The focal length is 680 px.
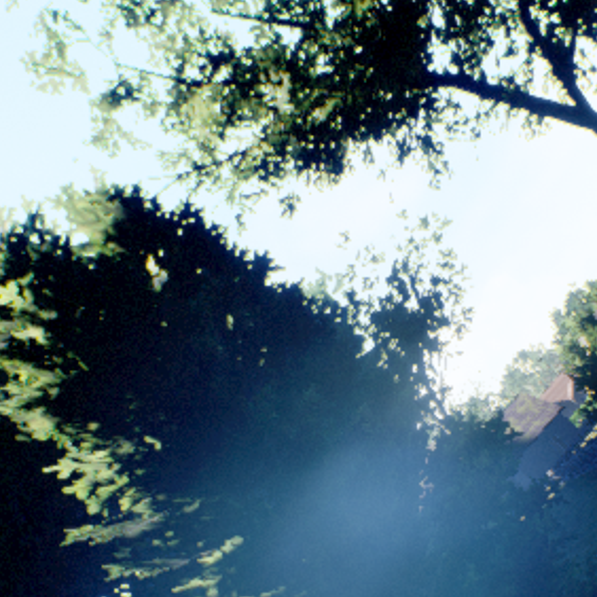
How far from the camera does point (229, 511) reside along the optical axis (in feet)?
43.0

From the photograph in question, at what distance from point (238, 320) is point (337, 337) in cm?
1646

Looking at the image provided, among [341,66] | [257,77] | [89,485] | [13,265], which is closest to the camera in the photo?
[89,485]

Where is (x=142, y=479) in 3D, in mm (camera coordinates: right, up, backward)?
(-2923, -3519, -13173)

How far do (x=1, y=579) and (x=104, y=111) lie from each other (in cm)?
1710

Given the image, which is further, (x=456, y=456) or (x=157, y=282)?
(x=456, y=456)

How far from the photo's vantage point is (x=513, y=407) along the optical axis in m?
68.8

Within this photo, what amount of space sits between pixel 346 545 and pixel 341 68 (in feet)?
54.4

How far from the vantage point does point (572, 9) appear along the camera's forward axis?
919 inches

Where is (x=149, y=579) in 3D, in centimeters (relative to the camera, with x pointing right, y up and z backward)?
(-627, -1189, -2827)

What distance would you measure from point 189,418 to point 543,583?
7.65m

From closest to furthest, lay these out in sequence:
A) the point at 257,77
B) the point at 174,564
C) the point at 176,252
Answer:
the point at 174,564 → the point at 257,77 → the point at 176,252

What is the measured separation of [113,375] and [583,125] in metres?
18.2

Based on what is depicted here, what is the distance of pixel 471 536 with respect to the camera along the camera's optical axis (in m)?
12.5

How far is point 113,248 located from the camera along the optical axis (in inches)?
1175

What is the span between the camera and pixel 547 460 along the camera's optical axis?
6187 centimetres

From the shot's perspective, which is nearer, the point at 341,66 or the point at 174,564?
the point at 174,564

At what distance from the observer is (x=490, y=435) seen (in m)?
26.4

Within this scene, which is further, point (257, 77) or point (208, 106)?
point (208, 106)

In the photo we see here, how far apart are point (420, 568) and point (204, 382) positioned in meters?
6.16

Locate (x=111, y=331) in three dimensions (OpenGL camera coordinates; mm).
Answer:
(-3933, -865, -15684)

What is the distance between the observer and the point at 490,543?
12.5 metres

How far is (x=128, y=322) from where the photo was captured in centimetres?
1595
